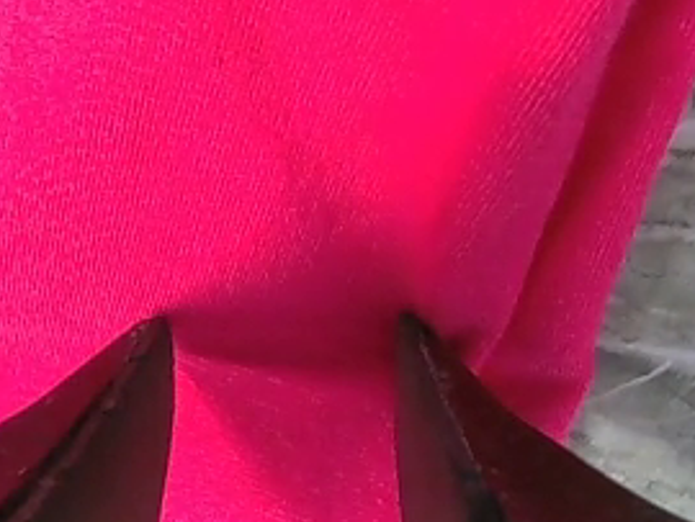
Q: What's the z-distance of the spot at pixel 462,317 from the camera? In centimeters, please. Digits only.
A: 13.1
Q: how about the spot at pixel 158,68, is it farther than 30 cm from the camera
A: No.
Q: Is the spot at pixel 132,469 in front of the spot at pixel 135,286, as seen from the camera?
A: Yes.
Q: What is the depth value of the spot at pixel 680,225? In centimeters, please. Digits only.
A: 12.7
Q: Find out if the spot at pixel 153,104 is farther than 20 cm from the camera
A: No.
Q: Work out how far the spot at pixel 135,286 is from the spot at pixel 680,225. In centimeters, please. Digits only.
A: 7.7
